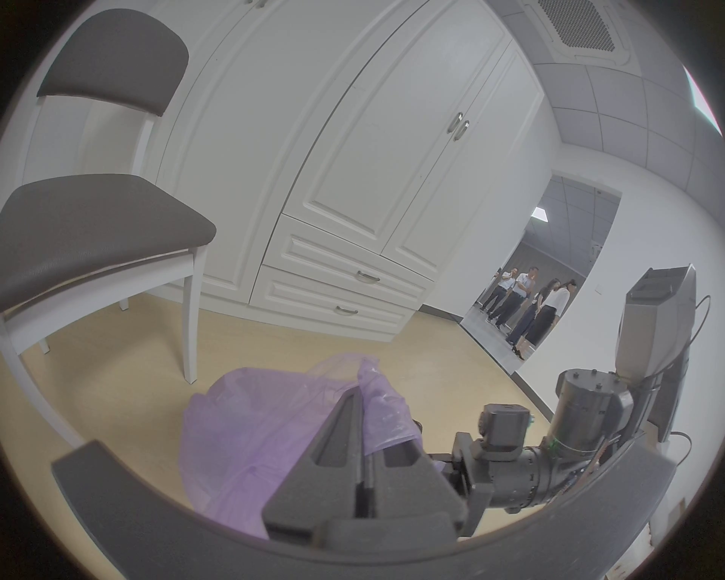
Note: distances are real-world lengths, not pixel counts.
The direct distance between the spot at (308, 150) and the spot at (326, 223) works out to 23.3 cm.
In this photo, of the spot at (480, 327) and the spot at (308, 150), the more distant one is the spot at (480, 327).
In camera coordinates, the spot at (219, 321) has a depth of 62.5 cm.
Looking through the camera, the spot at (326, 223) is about 62.1 cm away.
